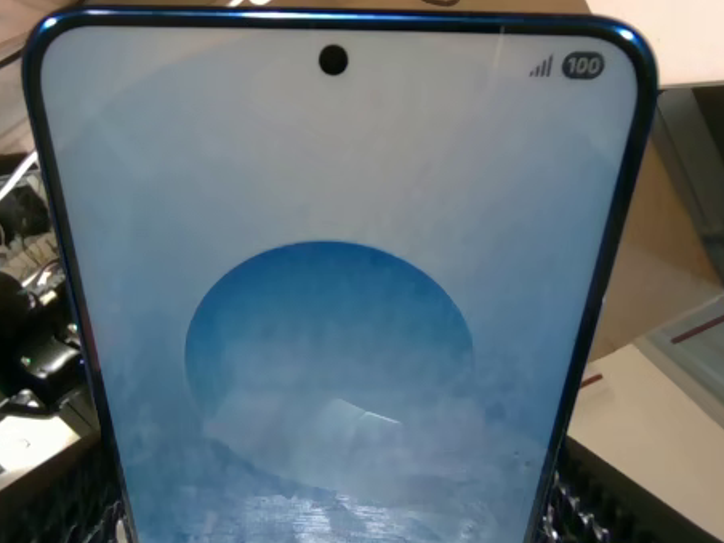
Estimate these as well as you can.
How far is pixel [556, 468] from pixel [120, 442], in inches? Approx. 2.8 in
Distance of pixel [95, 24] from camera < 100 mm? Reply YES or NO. YES
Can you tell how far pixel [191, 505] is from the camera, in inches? Approx. 3.6 in
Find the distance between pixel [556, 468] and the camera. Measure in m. Approx. 0.086 m
